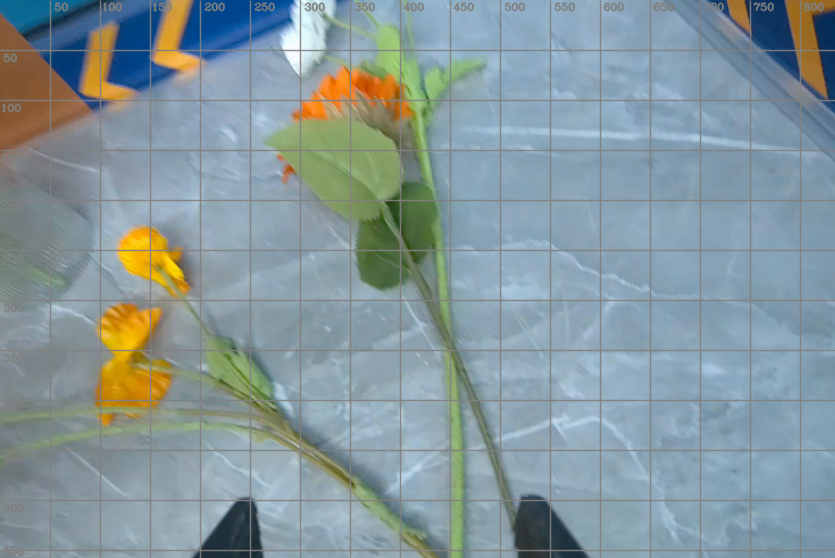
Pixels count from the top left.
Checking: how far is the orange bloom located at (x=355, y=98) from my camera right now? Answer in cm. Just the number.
33.9
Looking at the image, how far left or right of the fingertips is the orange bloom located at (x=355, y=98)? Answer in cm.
1.8 to the left
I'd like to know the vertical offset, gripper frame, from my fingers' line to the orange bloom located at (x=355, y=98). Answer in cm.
1.4 up
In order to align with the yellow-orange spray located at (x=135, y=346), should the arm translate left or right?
left
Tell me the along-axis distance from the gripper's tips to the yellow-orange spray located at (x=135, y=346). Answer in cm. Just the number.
21.0
